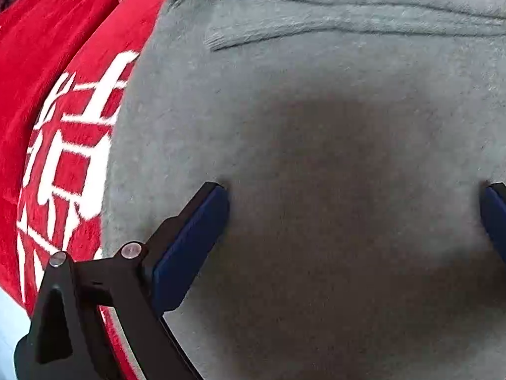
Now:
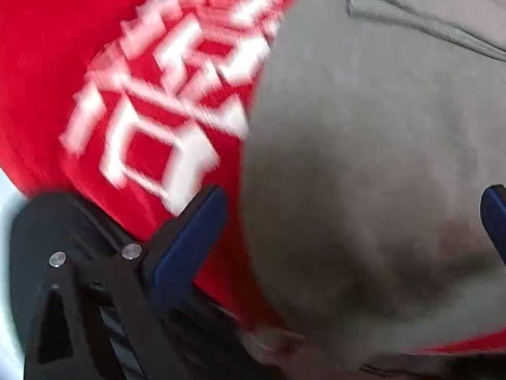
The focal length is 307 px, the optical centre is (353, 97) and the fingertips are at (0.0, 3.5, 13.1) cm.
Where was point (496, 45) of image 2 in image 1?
[482, 13]
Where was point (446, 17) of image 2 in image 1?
out of view
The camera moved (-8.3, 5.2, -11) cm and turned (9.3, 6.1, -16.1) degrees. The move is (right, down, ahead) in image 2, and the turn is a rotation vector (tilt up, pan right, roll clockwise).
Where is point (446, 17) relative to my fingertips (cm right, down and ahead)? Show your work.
In image 1: out of view, so can't triangulate
Depth by eye ≈ 27.6 cm
Right of the camera ≈ 8.9 cm
Down from the camera ≈ -7.6 cm
Offset = (right, down, depth) - fingertips = (8.9, -7.6, 27.6) - (0.0, 3.5, 13.1) = (8.9, -11.1, 14.5) cm
Would closing now pinch that exact spot? no
